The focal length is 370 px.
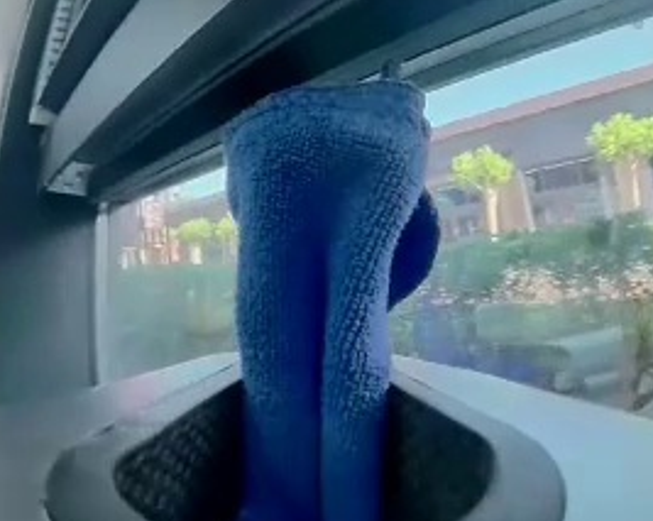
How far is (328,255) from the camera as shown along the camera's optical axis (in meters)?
0.084

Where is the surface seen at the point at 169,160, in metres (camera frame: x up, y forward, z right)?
(0.075, 0.265, -0.122)

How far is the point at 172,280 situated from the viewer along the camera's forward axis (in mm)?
341

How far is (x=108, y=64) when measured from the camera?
19.3 cm

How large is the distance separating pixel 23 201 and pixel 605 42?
488mm

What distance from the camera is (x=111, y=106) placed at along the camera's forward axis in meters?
0.192

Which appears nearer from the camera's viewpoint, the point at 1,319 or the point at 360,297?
the point at 360,297

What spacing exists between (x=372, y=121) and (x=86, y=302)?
0.419 metres

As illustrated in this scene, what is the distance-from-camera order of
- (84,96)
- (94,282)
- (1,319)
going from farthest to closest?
(94,282)
(1,319)
(84,96)

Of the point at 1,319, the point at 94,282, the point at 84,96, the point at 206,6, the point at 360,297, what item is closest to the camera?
the point at 360,297

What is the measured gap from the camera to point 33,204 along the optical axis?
12.99 inches

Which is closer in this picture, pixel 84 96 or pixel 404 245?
pixel 404 245

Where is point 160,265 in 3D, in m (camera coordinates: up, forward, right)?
(-0.009, 0.350, -0.164)

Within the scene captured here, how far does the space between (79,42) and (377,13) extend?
0.757 ft

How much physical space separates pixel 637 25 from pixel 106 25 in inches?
11.81

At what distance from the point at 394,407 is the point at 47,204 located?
41.9 centimetres

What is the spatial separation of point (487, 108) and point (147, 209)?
1.083 feet

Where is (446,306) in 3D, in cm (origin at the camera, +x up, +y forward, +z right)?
(-2.5, 19.3, 6.2)

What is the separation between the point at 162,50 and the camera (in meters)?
0.147

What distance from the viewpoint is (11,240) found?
314 mm

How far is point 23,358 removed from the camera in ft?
1.066

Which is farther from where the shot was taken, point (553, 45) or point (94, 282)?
point (94, 282)

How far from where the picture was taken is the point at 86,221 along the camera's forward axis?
0.378 m
